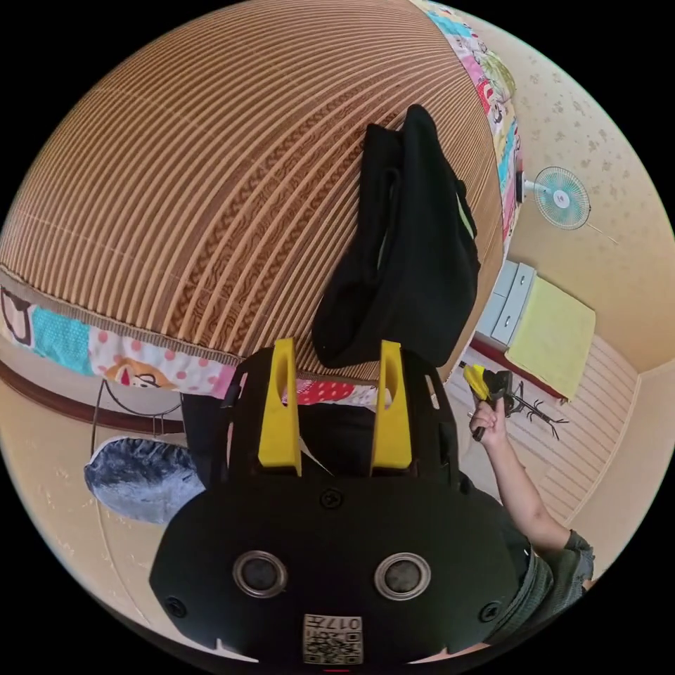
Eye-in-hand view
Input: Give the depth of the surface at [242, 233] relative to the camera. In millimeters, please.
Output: 108
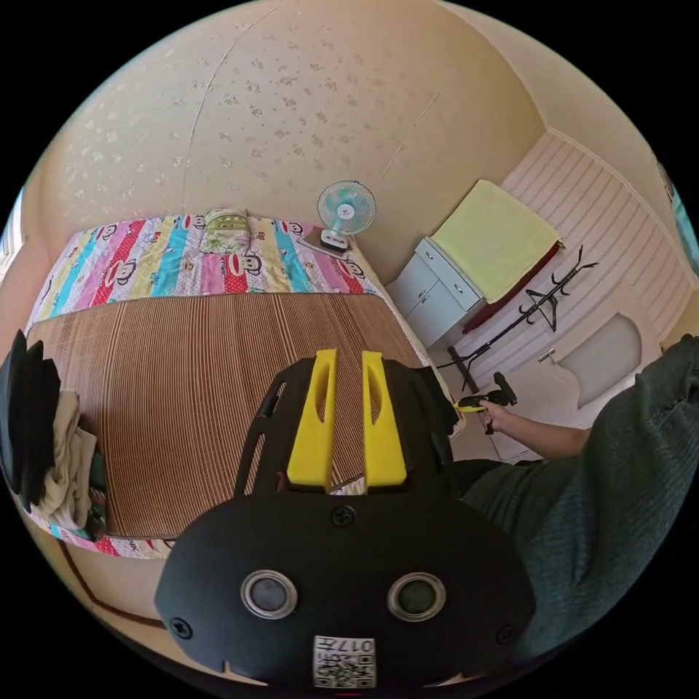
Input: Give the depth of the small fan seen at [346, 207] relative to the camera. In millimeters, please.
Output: 978
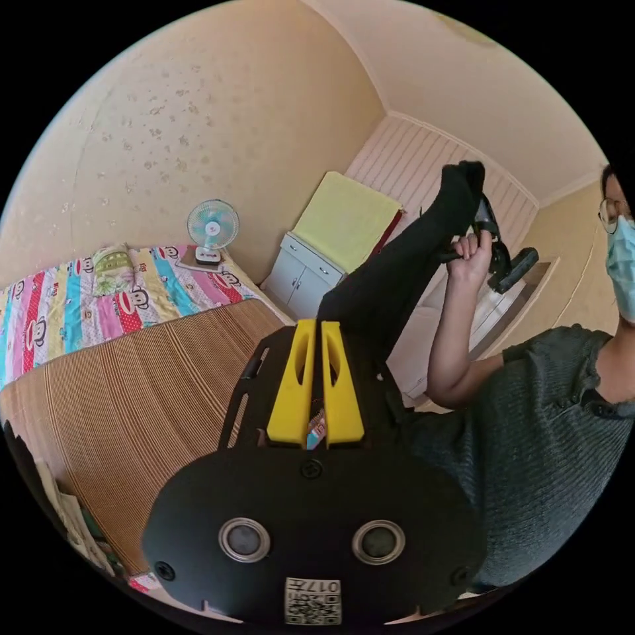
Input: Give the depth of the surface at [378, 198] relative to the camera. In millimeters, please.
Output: 1506
